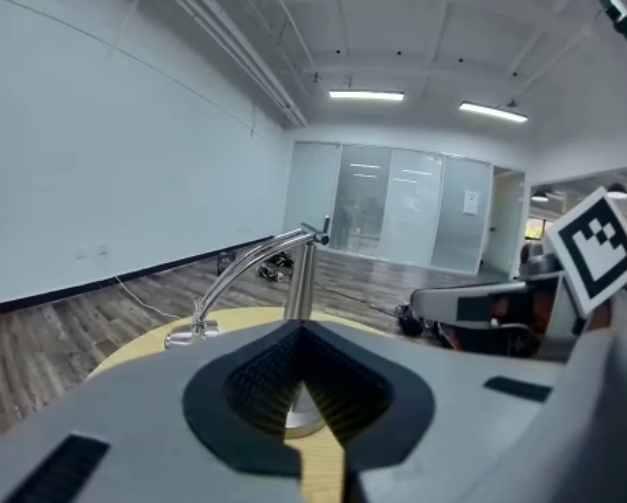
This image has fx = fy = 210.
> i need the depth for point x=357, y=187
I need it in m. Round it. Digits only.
4.3
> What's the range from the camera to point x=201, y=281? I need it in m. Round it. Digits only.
2.1
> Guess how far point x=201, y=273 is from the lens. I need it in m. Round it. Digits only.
2.3
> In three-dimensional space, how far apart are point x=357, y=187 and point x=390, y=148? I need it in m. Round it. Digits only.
1.1
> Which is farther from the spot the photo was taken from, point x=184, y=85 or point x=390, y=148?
point x=390, y=148
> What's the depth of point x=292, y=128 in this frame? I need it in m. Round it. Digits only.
4.3
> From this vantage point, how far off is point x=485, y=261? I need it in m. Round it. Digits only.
4.5
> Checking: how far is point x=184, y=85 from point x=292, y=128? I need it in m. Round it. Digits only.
3.0
